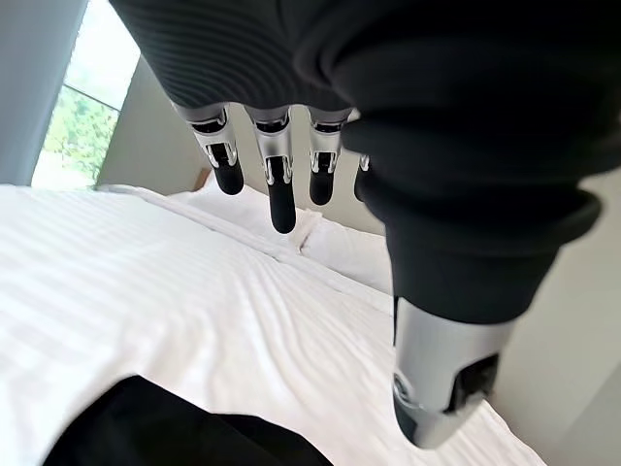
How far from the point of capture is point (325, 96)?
3.45 inches

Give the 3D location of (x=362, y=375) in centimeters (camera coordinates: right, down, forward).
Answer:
(7.9, 21.8, 53.6)

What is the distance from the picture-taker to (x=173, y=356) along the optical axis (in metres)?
0.37

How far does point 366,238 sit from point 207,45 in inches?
48.86

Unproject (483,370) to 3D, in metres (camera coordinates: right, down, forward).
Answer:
(0.042, 0.030, 0.077)

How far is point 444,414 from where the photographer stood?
0.08m

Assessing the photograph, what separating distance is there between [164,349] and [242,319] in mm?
169

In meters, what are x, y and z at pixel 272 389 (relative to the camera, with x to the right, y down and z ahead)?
(-0.058, 0.179, 0.393)

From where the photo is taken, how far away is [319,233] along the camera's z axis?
127.4 cm

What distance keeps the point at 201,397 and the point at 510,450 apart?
53.6cm

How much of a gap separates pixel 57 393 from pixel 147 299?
219 millimetres

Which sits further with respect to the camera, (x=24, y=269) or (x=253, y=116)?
(x=24, y=269)

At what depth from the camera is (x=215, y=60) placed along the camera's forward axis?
7.6 cm

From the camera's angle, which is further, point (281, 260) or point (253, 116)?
point (281, 260)

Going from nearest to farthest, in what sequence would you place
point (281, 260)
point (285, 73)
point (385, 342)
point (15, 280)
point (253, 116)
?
point (285, 73) → point (253, 116) → point (15, 280) → point (385, 342) → point (281, 260)

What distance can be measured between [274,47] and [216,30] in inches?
0.50

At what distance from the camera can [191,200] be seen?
1.23 meters

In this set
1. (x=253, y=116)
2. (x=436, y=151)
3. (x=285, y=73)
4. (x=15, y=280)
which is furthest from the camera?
(x=15, y=280)

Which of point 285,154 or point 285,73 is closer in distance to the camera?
point 285,73

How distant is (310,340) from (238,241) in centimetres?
55.8

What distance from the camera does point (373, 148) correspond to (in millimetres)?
66

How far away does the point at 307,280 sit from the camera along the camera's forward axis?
3.079 feet

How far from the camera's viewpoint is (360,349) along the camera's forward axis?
25.01 inches
